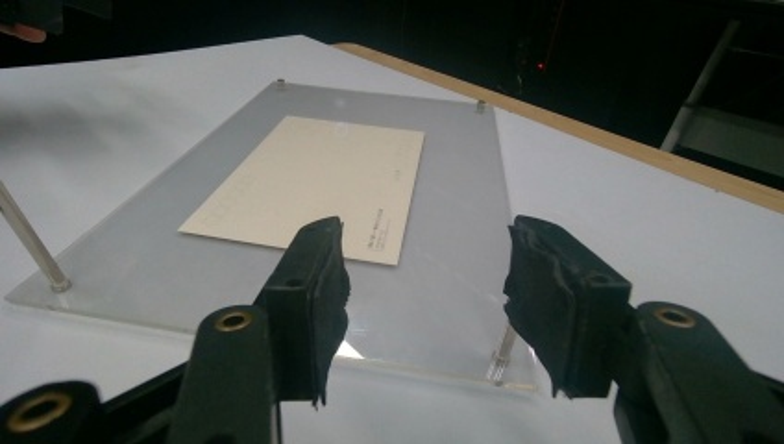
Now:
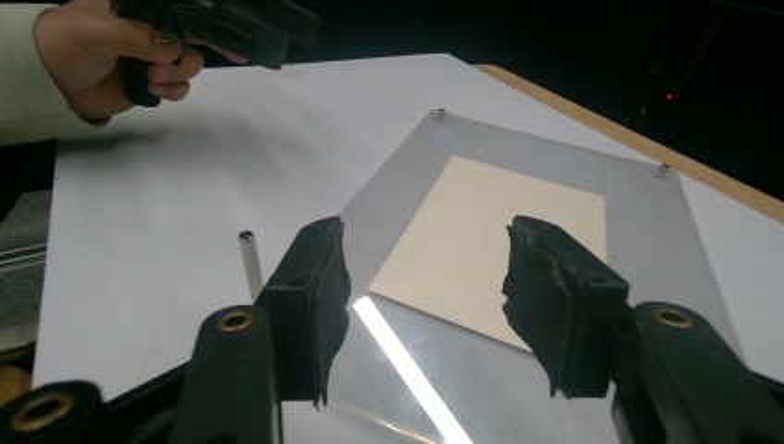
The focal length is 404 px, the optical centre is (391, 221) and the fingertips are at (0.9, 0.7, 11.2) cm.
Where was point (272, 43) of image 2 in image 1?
[43, 4]
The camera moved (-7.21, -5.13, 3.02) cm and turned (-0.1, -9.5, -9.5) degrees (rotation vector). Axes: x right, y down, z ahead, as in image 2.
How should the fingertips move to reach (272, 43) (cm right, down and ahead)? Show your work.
In image 1: (43, 4)
Lens distortion: small
Corrected for the turn = (43, 4) rotated by (0.1, 9.5, 9.5) degrees = (180, -17)
Parallax in x = 180 − 272 = -92 px
Pixels from centre = 180 − 391 = -211 px
Depth = (focal length × move right − pixels from centre × move ahead) ÷ parallax = (404 × (-7.21) − (-211) × 3.02) ÷ (-92) = (-2912.84 − (-637.22)) ÷ (-92) = -2275.62 ÷ (-92) = 24.7 cm
Right of the camera = (x − centre x) × depth ÷ focal length = (272 − 391) × 24.7 ÷ 404 = -7.3 cm
Down from the camera = (y − centre y) × depth ÷ focal length = (43 − 221) × 24.7 ÷ 404 = -10.9 cm
Offset = (right, down, depth) − fingertips = (-7.3, -10.9, 24.7) − (0.9, 0.7, 11.2) = (-8.2, -11.6, 13.5) cm
Between the fingers? no
